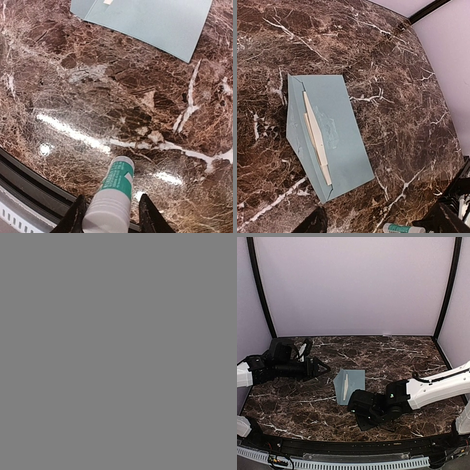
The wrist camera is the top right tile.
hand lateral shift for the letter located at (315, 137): left by 10.3 centimeters
